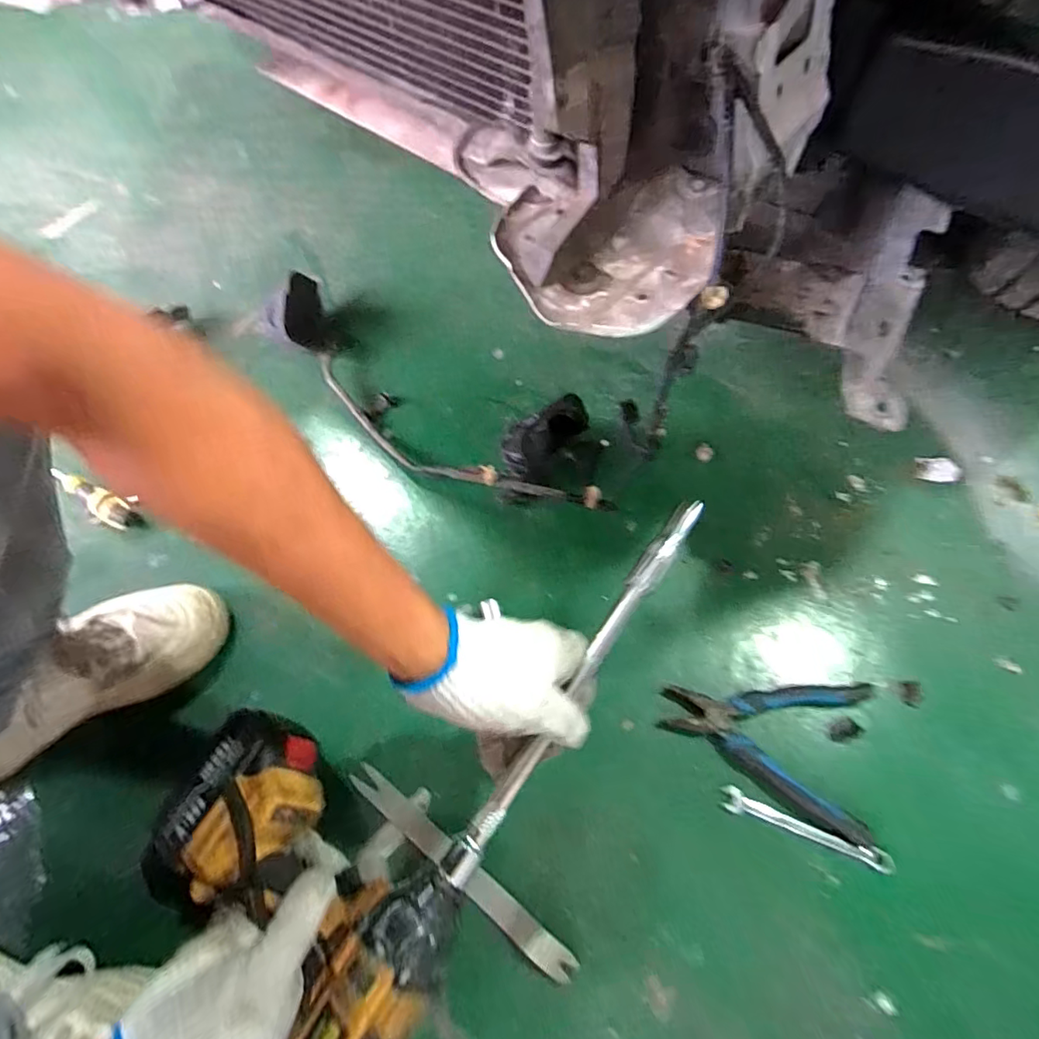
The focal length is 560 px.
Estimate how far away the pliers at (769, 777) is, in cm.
50.8
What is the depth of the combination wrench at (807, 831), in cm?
47.8
